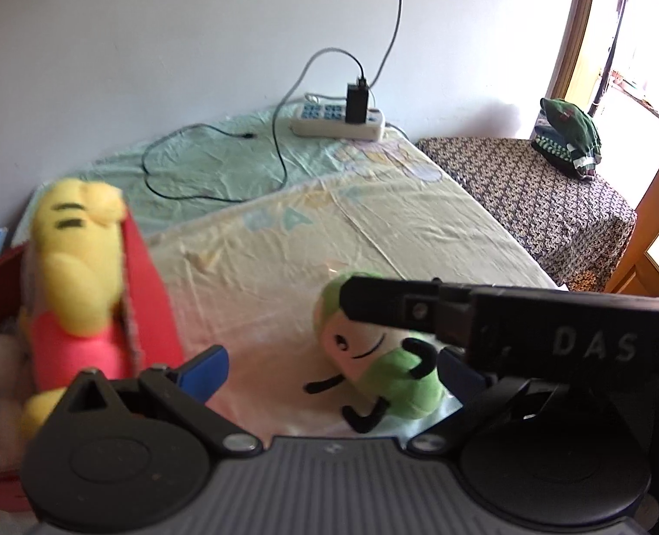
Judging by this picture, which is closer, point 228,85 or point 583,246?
point 228,85

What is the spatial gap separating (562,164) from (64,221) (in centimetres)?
117.7

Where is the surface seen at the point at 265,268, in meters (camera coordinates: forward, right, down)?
(0.348, -0.070, 0.001)

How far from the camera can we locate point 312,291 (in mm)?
331

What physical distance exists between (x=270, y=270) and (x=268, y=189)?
0.490 ft

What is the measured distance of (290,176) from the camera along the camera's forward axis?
46.4 cm

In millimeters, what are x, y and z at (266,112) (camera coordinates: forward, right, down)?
(617, -135, -328)

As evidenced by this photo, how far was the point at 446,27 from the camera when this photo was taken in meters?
0.625

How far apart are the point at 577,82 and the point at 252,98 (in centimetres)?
127.8

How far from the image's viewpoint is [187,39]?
44.5 centimetres

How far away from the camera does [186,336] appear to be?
287mm

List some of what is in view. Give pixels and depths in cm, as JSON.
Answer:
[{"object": "yellow tiger plush", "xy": [73, 260], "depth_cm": 12.0}, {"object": "bed sheet", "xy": [369, 225], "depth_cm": 40.0}, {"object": "green plush", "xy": [369, 368], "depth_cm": 22.0}]

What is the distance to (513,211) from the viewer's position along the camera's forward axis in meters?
0.651

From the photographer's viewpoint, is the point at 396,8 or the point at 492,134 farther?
the point at 492,134

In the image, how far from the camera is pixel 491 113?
0.918 m

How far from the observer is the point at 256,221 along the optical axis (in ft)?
1.298

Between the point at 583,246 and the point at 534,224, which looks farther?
the point at 583,246

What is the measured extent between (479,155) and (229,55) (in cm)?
70.4
